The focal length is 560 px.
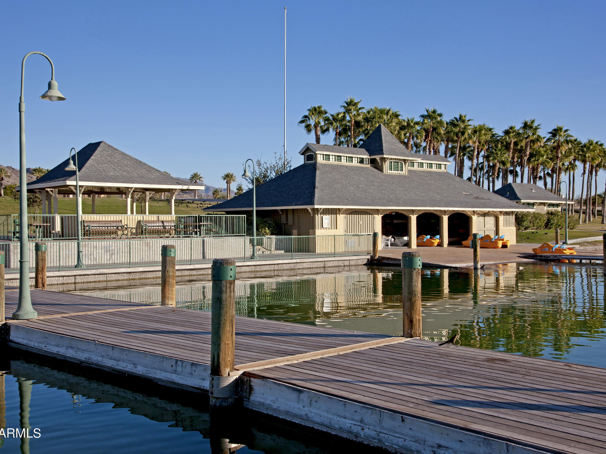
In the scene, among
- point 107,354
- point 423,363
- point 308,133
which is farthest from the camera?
point 308,133

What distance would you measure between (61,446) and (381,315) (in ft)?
34.1

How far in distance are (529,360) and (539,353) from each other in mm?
3296

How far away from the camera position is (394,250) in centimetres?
3657

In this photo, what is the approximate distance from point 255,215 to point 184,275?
616cm

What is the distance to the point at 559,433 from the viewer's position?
4.97m

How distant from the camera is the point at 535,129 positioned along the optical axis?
73.7m

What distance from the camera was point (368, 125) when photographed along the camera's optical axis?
5885 cm

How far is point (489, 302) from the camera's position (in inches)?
710

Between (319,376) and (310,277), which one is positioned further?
(310,277)

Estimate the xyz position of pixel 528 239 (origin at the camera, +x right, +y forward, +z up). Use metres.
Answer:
(20.11, 50.29, -1.14)

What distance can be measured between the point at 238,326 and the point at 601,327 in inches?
357

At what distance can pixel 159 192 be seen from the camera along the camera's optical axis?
34256 millimetres

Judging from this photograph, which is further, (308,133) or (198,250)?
(308,133)

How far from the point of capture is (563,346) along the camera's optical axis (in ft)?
37.6

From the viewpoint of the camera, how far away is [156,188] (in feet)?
105

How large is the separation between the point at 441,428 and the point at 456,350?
332 centimetres

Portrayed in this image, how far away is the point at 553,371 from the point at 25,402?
7342 mm

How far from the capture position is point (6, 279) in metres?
20.0

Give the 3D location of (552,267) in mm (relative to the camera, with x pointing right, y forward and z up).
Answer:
(13331, 30147, -2193)

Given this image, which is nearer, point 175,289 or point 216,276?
point 216,276

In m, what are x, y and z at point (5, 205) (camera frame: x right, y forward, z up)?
(-40.38, 76.86, 2.89)

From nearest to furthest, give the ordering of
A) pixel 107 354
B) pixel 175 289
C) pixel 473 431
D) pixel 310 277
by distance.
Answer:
1. pixel 473 431
2. pixel 107 354
3. pixel 175 289
4. pixel 310 277
